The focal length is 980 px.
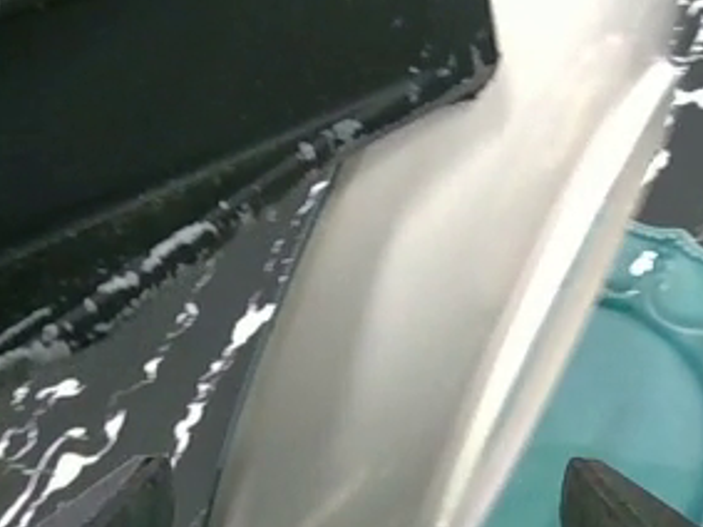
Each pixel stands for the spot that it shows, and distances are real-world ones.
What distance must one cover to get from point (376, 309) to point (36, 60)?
52 millimetres

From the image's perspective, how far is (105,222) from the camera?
79mm

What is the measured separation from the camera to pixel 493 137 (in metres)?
0.121

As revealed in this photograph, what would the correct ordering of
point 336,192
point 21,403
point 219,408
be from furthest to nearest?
point 21,403 > point 219,408 > point 336,192

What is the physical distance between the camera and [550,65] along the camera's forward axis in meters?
0.127

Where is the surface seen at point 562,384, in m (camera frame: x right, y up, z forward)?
(0.084, -0.048, 0.380)

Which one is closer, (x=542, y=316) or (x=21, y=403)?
(x=542, y=316)

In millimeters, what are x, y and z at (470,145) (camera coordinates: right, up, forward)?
(14, 14, 119)

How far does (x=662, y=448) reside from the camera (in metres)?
0.350

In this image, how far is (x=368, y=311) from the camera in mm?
114

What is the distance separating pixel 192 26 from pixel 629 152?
79mm

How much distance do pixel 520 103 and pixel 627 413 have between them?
265mm

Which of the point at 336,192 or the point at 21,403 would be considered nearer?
the point at 336,192

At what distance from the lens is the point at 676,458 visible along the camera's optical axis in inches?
13.57

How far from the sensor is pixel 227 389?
444 millimetres

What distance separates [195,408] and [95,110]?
1.231 feet

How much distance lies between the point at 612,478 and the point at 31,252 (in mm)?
86

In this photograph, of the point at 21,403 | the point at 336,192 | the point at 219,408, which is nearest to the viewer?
the point at 336,192

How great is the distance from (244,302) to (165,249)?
0.399 m

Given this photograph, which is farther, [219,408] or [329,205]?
[219,408]

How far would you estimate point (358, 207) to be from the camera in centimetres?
11.3

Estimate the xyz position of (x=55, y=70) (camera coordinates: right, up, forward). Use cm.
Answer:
(-2.2, 1.4, 7.6)

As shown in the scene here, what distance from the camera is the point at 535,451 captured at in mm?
366
